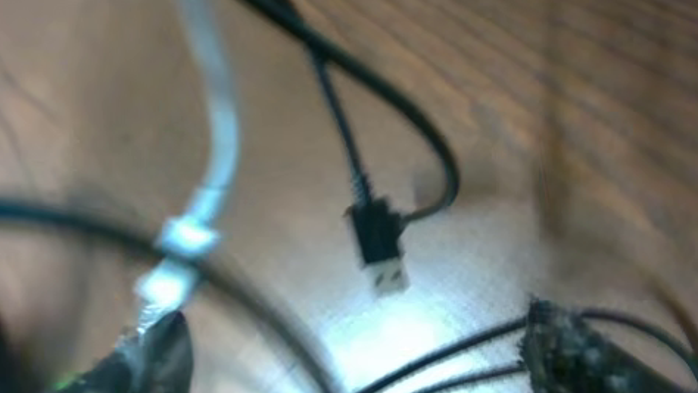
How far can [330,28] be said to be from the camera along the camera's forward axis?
0.296 m

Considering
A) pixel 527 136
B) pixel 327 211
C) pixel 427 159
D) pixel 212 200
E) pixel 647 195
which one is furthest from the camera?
pixel 212 200

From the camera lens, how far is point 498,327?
0.227 meters

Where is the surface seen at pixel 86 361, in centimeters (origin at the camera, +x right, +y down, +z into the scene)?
(-20.9, 13.1, 37.9)

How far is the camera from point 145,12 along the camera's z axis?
0.393 meters

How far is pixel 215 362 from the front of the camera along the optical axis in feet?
1.023

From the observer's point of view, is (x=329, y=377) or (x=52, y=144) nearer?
(x=329, y=377)

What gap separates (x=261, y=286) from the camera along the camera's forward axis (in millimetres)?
300

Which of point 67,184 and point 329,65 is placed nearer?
point 329,65

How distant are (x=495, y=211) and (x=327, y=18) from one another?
6.28 inches

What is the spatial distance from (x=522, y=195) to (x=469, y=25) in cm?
9.5

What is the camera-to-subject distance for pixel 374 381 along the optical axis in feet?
0.838

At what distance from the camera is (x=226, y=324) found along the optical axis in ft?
1.020

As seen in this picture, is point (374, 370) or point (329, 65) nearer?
point (374, 370)

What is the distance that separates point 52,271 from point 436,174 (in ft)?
1.172

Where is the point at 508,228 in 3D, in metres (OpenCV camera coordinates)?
(0.077, 0.015, 0.230)

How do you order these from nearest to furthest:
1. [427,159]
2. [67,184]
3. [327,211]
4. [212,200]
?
[427,159]
[327,211]
[212,200]
[67,184]

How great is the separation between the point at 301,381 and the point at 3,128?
433mm

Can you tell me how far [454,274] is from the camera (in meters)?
0.241

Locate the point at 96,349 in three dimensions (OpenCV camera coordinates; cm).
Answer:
(-19.8, 12.0, 37.4)

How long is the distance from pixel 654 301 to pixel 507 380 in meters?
0.072

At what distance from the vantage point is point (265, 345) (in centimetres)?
29.3

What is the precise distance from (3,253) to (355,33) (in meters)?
0.414
